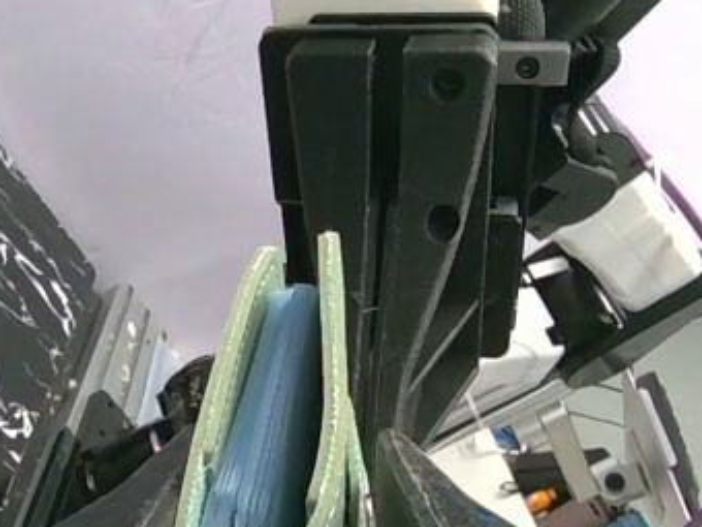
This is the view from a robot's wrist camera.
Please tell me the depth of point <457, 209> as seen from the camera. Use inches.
Roughly 8.0 in
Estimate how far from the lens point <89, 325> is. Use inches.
Roughly 26.3 in
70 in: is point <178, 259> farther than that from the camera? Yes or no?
No
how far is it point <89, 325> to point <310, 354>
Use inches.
Roughly 22.2 in
